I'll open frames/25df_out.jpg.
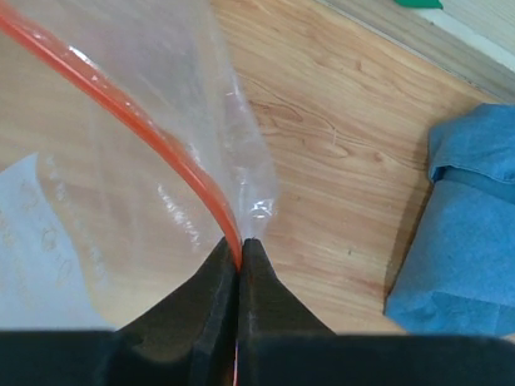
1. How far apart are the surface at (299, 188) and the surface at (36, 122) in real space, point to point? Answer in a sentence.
It comes to 20.4 centimeters.
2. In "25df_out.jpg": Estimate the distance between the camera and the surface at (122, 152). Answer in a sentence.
It's roughly 35.5 centimeters from the lens.
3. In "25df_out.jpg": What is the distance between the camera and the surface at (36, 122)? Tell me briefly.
About 33.6 centimeters from the camera.
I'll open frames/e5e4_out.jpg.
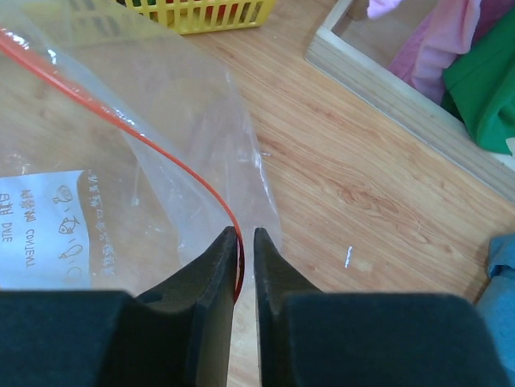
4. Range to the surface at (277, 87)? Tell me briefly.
Estimated at 42.3 centimeters.
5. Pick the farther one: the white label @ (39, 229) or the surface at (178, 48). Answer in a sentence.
It would be the surface at (178, 48).
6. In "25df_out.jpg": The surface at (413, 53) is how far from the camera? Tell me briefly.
Roughly 45.0 centimeters.
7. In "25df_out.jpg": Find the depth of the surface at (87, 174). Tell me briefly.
Looks like 34.6 centimeters.
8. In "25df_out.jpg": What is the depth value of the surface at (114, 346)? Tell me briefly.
About 3.4 centimeters from the camera.
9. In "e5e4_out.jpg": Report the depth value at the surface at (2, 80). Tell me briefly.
About 36.9 centimeters.
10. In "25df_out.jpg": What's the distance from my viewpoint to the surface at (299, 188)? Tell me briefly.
Approximately 40.6 centimeters.
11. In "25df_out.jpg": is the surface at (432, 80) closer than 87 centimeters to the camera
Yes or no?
Yes.
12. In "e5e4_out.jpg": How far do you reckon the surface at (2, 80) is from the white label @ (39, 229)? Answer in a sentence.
I get 17.5 centimeters.
